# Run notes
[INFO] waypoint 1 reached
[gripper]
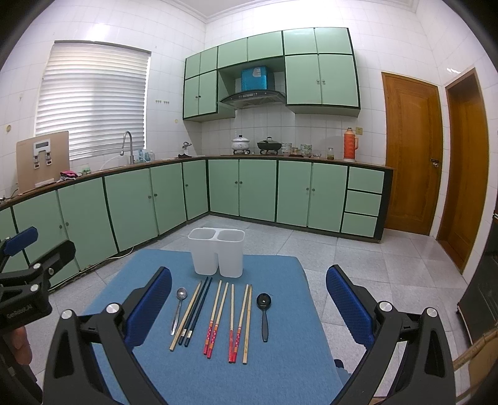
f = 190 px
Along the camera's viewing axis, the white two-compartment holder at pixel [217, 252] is 50 centimeters out.
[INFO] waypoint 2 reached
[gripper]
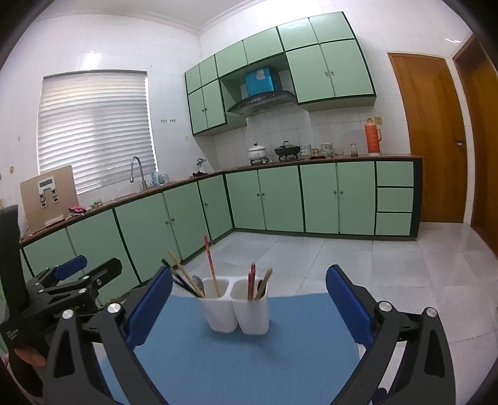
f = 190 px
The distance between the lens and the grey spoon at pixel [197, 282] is 39 centimeters.
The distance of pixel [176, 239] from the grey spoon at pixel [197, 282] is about 144 centimeters.
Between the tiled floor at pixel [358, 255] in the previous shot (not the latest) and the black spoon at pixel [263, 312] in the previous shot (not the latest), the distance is 146 centimeters.
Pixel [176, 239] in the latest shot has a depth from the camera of 171 centimeters.
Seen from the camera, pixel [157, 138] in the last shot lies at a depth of 204 centimeters.
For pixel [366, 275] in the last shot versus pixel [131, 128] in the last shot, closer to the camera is pixel [366, 275] in the last shot.
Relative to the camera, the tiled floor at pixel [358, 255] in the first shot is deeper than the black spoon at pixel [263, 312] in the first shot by 110 centimeters.
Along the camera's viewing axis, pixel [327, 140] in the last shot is 200 centimeters out.
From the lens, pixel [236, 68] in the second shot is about 179 centimeters away.
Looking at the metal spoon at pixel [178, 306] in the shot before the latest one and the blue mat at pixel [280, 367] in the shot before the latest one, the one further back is the metal spoon.
